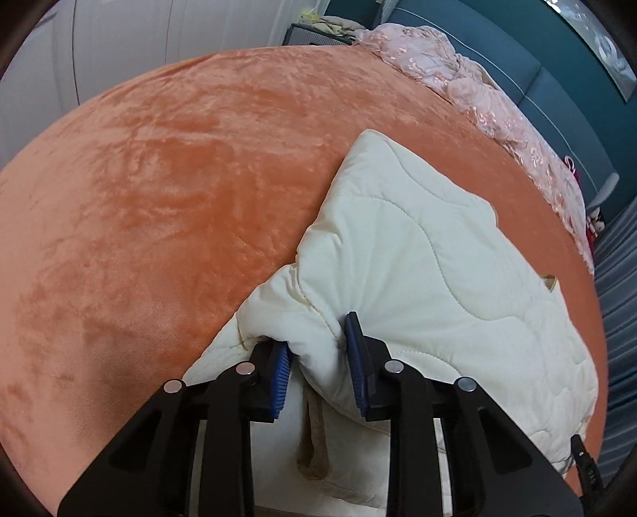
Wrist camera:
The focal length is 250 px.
[request] Depth ordering question: point <354, 273> in front of point <249, 408> relative to the camera? (yes/no)
[reply] No.
[request] At which pixel can you see an orange plush blanket, and how far away, in cm?
[reply] <178, 191>, 14.9 centimetres
